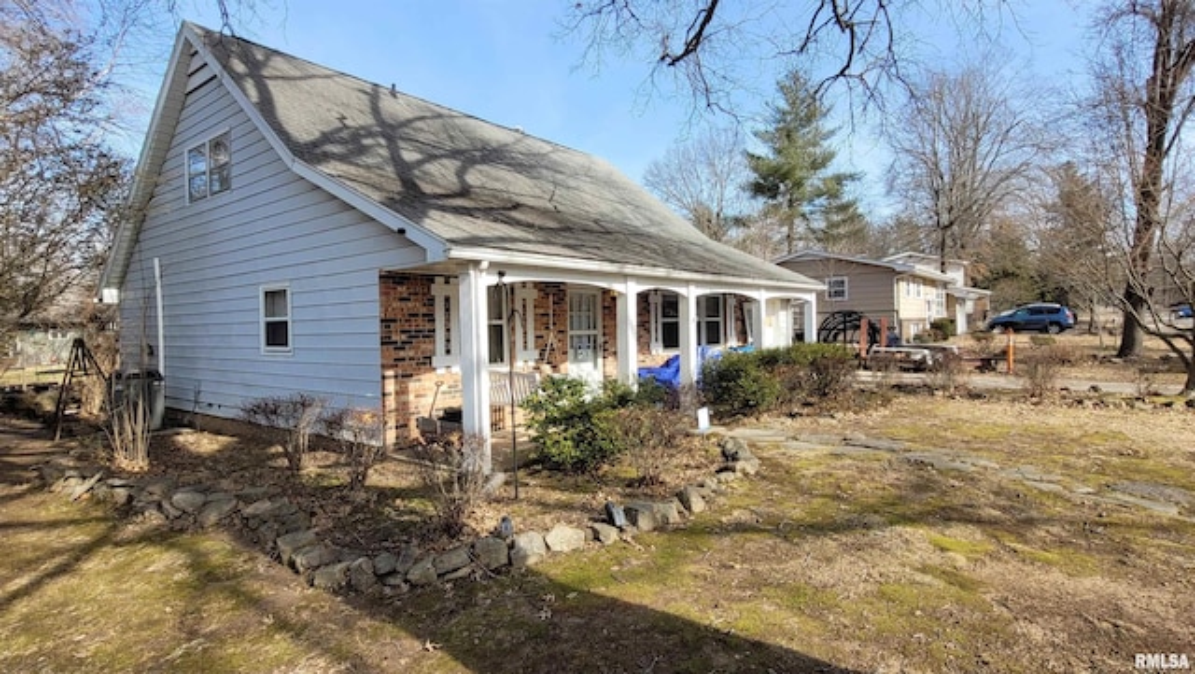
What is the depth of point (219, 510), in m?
5.801
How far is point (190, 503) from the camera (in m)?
5.984
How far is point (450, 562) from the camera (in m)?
4.418
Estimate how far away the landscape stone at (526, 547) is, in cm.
460.9
